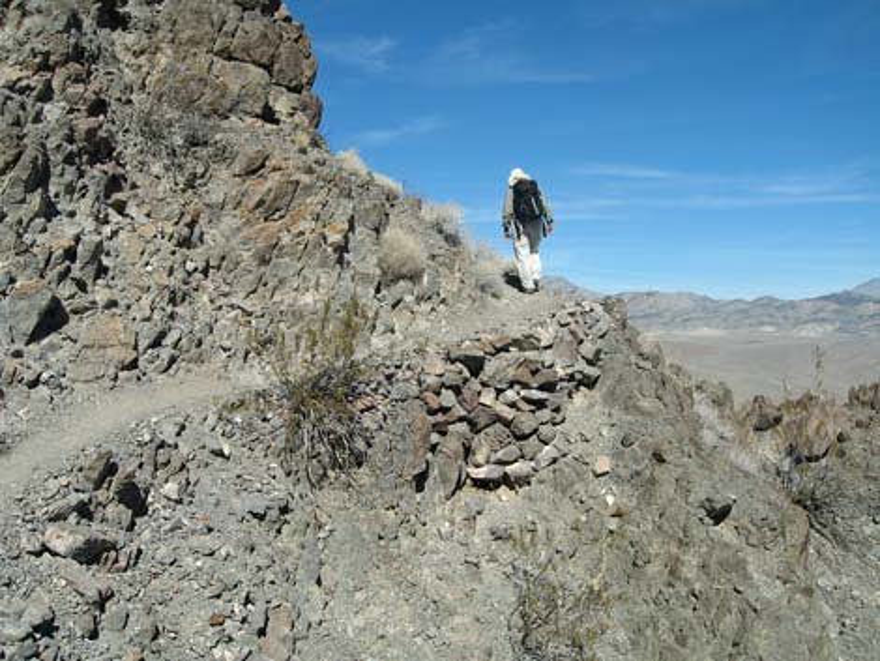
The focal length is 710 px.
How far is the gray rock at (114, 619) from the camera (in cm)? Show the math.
Edges: (114, 604), (114, 631)
Actual span ≈ 22.9 cm
Apparent span = 631 - 604 = 27 px
Distance from the camera = focal length * actual span / apparent span = 710 * 22.9 / 27 = 602.2 cm
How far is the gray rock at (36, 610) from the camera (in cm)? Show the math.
Edges: (27, 600), (52, 625)
Actual span ≈ 27.5 cm
Apparent span = sqrt((52 - 27)^2 + (625 - 600)^2) = 35 px
Distance from the camera = focal length * actual span / apparent span = 710 * 27.5 / 35 = 557.9 cm
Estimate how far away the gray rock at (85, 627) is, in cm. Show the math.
Edges: (87, 611), (87, 639)
Actual span ≈ 22.2 cm
Apparent span = 639 - 611 = 28 px
Distance from the camera = focal length * actual span / apparent span = 710 * 22.2 / 28 = 562.9 cm
